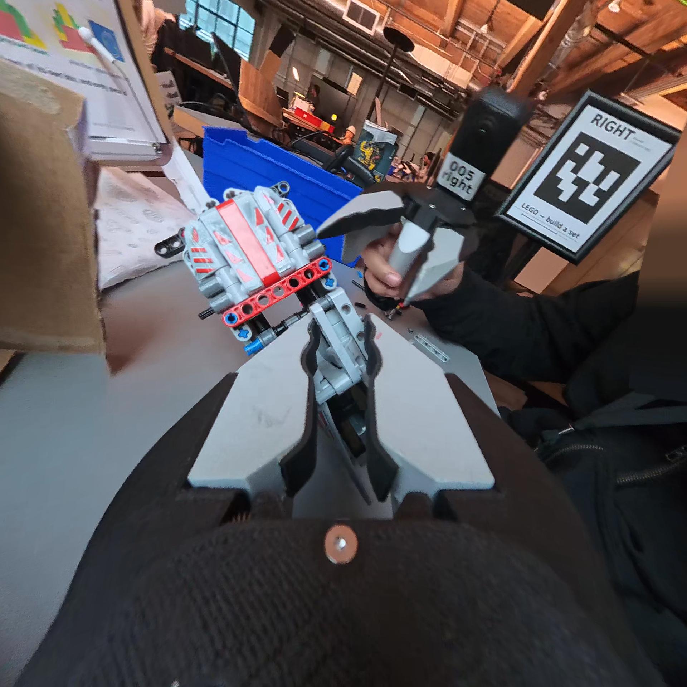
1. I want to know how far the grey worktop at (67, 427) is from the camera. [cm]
14.7 cm
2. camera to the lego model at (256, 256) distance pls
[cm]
12.4 cm
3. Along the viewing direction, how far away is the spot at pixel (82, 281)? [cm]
14.8 cm
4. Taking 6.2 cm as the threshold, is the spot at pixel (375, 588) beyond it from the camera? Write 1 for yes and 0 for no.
0
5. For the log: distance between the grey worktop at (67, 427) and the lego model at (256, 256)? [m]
0.133 m
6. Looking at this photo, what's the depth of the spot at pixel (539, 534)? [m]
0.055 m
